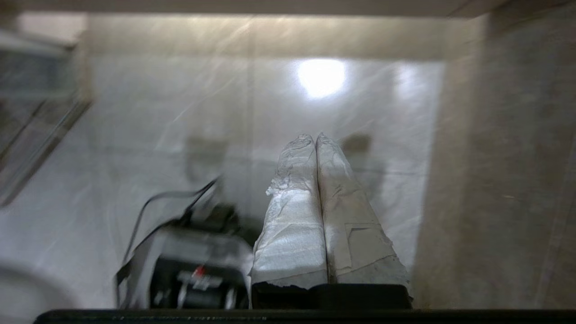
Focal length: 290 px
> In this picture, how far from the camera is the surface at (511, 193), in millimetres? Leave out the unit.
497
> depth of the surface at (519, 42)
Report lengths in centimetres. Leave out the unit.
50.0
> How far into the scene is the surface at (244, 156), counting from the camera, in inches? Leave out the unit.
39.4
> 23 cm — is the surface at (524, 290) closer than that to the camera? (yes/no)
No.
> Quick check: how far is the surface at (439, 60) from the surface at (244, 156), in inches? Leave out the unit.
26.8
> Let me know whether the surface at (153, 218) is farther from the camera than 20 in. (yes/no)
Yes.
